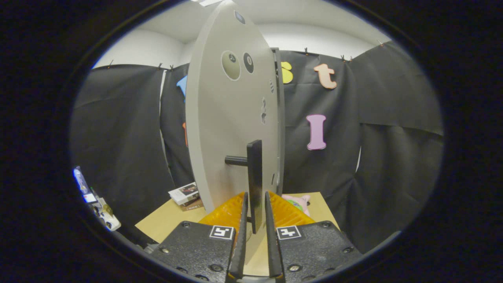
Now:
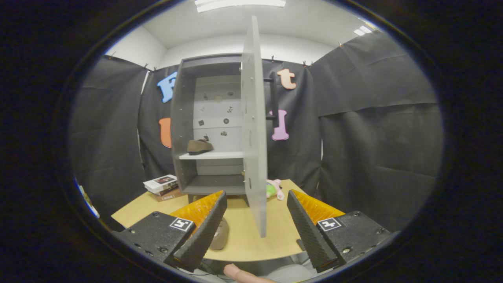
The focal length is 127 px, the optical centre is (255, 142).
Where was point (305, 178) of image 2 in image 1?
[334, 190]
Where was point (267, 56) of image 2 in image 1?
[300, 48]
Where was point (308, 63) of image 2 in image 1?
[347, 57]
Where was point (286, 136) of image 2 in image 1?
[323, 145]
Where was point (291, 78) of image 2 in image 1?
[331, 75]
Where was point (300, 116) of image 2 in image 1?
[341, 121]
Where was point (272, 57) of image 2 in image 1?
[305, 50]
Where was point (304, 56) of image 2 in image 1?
[342, 49]
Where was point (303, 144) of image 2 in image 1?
[341, 154]
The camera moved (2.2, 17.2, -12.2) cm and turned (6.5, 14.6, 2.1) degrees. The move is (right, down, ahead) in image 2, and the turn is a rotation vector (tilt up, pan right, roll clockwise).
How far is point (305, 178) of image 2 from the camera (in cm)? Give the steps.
In image 1: (334, 190)
Lens distortion: too large to triangulate
Estimated depth ≈ 110.7 cm
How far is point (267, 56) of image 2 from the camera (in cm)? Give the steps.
In image 1: (300, 48)
Lens distortion: too large to triangulate
Estimated depth ≈ 105.0 cm
